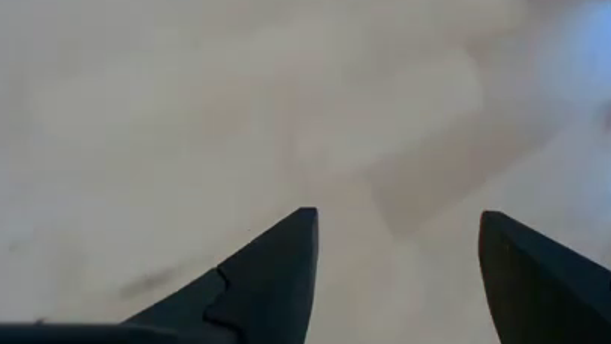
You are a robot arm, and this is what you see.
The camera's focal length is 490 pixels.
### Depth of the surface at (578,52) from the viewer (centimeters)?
41 centimeters.

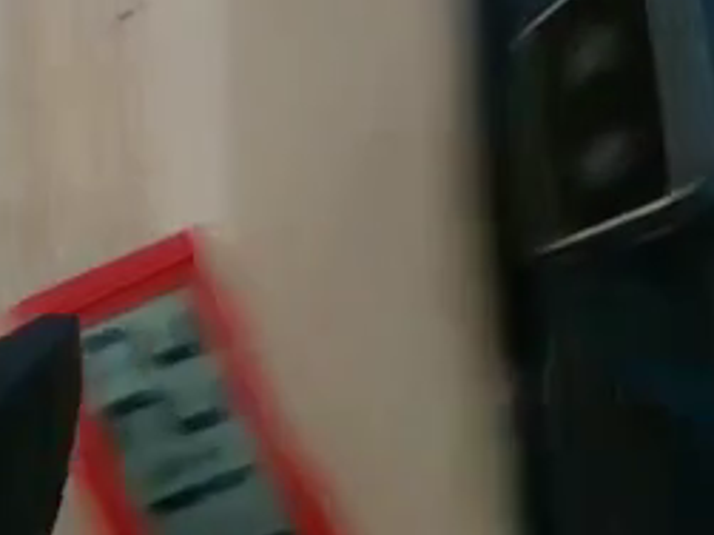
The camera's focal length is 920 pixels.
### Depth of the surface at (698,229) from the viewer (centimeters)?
14 centimeters.

